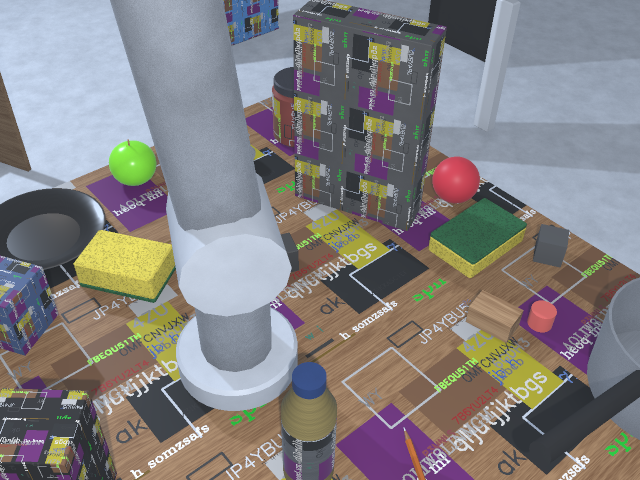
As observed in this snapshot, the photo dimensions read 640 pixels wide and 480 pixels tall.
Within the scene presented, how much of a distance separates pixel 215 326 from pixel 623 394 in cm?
39.6

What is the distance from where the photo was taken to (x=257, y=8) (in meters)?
2.662

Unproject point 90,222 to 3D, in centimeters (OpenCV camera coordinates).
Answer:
(-31.2, -2.4, 97.3)

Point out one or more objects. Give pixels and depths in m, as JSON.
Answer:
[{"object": "plate", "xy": [49, 226], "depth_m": 0.977}]

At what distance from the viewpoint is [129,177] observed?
1017 millimetres

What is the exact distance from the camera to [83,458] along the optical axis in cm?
61.0

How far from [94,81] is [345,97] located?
5.965 ft

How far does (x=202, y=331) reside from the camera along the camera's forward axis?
2.428 ft

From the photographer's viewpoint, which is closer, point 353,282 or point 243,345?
point 243,345

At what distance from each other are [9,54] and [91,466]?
2.352 metres

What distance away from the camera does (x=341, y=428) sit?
75.5 centimetres

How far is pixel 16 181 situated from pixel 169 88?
1.714 meters

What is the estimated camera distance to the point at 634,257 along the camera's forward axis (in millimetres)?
1864

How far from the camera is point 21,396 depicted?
0.613 m

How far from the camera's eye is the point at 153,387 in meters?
0.790

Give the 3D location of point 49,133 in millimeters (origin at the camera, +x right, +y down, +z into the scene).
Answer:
(-847, -334, 2240)

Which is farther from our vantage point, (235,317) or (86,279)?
(86,279)

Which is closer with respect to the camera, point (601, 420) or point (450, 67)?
point (601, 420)
